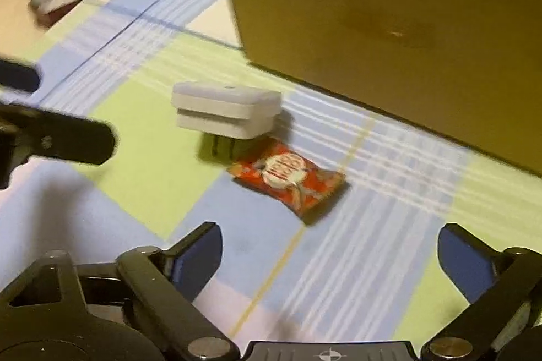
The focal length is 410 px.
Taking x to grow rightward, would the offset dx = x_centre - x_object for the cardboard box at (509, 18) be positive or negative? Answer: negative
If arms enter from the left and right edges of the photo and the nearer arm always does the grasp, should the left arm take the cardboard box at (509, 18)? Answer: no
